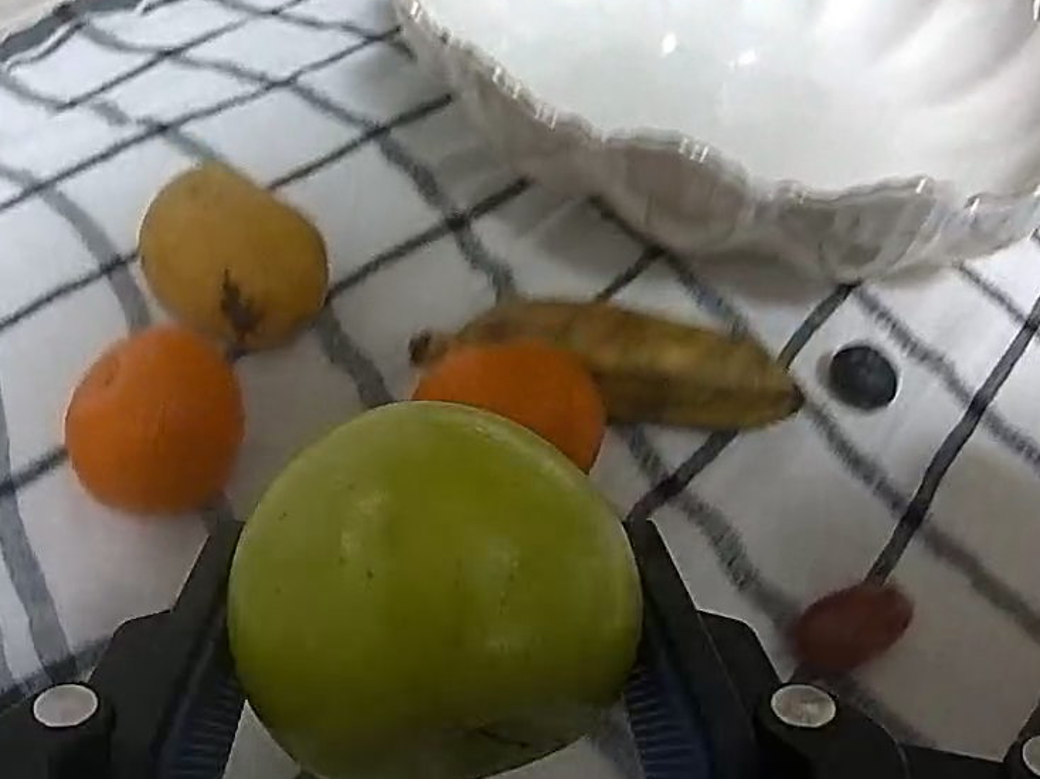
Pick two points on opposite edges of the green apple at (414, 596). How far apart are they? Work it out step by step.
Physical size: about 4.4 cm
Endpoints: (233, 653), (624, 532)
Apparent size = sqrt((624 - 233)^2 + (653 - 532)^2) = 409 px
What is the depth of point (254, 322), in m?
0.231
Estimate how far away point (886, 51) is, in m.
0.355
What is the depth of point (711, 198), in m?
0.211
